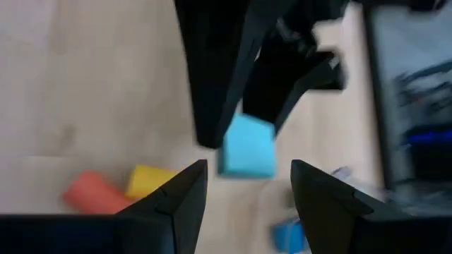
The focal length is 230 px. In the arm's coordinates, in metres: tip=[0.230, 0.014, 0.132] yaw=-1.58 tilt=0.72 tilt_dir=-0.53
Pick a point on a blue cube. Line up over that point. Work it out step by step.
Blue cube: pixel (247, 158)
Where the gripper would land: (250, 167)
Offset right in the picture ≈ -0.002 m
Offset up in the picture ≈ 0.004 m
Picture right, in the arm's axes = (cos(yaw), sin(yaw)) = (cos(-1.58), sin(-1.58)) = (-0.009, -1.000)
Picture up, in the arm's axes = (-sin(yaw), cos(yaw)) = (1.000, -0.009)
Move = offset right · picture right + offset up · picture up = -0.002 · (-0.009, -1.000) + 0.004 · (1.000, -0.009) = (0.004, 0.002) m
New position = tip + move = (0.230, 0.014) + (0.004, 0.002) = (0.234, 0.016) m
Distance to move = √(0.004² + 0.002²) = 0.004 m
Already lined up (within 0.02 m)? 0.004 < 0.02, so yes
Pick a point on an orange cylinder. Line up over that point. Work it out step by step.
Orange cylinder: pixel (92, 196)
Where the gripper would land: (250, 167)
Offset right in the picture ≈ -0.077 m
Offset up in the picture ≈ -0.018 m
Picture right, in the arm's axes = (cos(yaw), sin(yaw)) = (cos(-1.58), sin(-1.58)) = (-0.009, -1.000)
Picture up, in the arm's axes = (-sin(yaw), cos(yaw)) = (1.000, -0.009)
Move = offset right · picture right + offset up · picture up = -0.077 · (-0.009, -1.000) + (-0.018) · (1.000, -0.009) = (-0.017, 0.077) m
New position = tip + move = (0.230, 0.014) + (-0.017, 0.077) = (0.213, 0.091) m
Distance to move = √((-0.017)² + 0.077²) = 0.079 m
Already lined up (within 0.02 m)? 0.079 ≥ 0.02, so no
